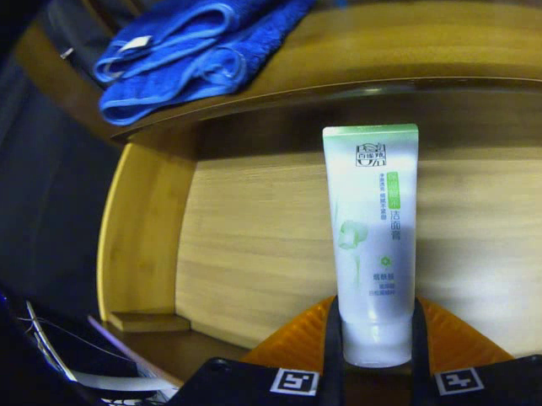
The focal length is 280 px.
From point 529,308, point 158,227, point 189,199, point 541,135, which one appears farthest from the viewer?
point 189,199

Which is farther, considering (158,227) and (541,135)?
(158,227)

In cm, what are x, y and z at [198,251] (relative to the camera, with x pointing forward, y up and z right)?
(30.6, -6.1, -8.6)

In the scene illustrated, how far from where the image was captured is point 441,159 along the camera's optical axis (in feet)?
0.656

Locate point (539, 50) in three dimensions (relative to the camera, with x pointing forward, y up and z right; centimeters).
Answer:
(7.6, 10.5, 13.9)

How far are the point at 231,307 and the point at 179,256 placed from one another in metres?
0.099

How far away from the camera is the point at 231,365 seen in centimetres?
7.8

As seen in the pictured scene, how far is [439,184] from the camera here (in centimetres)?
19.6

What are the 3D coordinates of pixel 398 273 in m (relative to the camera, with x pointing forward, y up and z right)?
(0.108, -0.037, 0.053)

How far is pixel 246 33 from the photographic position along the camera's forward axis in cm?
15.5

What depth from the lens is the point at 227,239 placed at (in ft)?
0.949

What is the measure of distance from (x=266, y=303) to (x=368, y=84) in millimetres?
223

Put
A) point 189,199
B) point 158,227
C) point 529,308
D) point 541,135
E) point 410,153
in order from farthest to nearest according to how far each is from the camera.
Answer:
point 189,199 > point 158,227 > point 541,135 > point 529,308 > point 410,153

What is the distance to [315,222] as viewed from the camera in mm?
244

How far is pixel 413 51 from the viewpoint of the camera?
11.7 cm

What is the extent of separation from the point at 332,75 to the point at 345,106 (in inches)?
5.51

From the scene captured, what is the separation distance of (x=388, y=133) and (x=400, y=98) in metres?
0.177

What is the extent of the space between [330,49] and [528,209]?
0.687 ft

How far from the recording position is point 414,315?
10.8cm

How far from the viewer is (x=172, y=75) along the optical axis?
17.0 centimetres

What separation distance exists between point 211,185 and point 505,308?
326mm

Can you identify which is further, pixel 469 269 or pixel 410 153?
pixel 469 269

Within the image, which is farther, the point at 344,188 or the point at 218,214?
the point at 218,214
